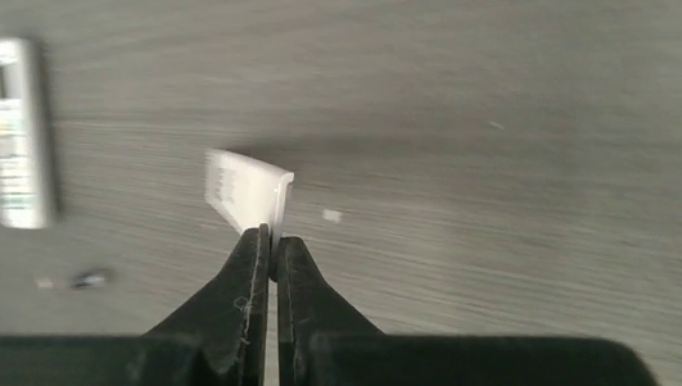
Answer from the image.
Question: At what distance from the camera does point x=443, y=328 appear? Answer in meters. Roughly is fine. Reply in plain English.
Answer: From the lens, point x=443, y=328 is about 0.23 m away.

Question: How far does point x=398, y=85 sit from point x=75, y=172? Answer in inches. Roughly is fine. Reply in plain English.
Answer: The estimated distance from point x=398, y=85 to point x=75, y=172 is 10 in.

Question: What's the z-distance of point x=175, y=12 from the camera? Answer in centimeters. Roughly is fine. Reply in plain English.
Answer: Point x=175, y=12 lies at roughly 29 cm from the camera.

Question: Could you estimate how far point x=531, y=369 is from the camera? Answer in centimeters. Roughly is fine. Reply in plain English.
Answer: Along the camera's viewing axis, point x=531, y=369 is 3 cm out.

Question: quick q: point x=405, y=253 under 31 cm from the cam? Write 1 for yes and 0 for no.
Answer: 1

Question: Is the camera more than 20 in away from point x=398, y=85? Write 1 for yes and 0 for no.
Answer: 0

